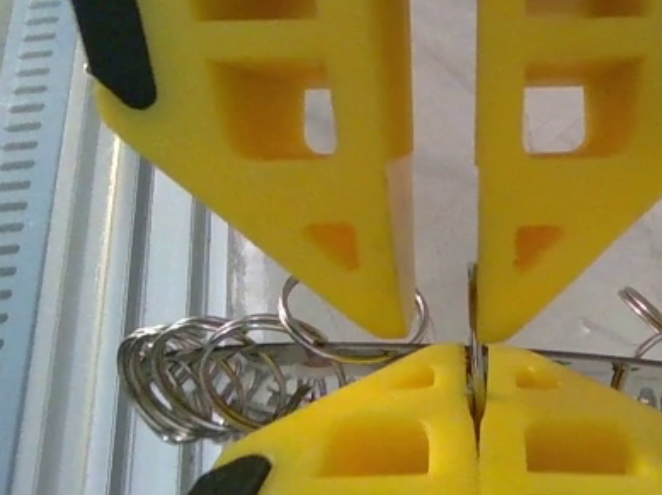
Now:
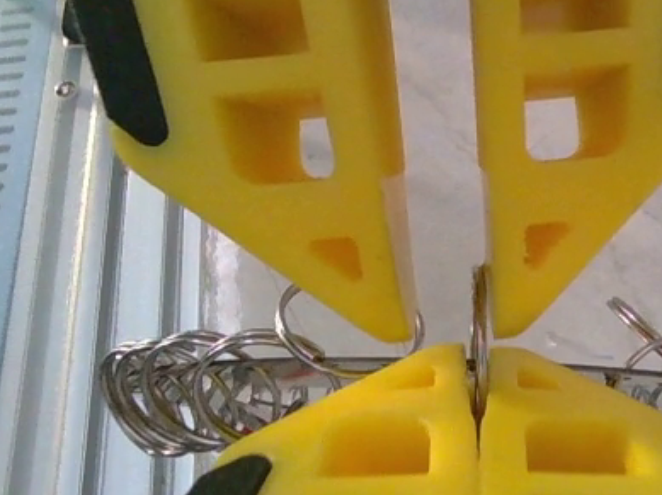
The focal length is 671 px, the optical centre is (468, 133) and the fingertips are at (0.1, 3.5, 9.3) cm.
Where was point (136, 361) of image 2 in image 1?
[149, 346]
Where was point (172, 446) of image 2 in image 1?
[184, 432]
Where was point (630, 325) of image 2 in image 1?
[641, 316]
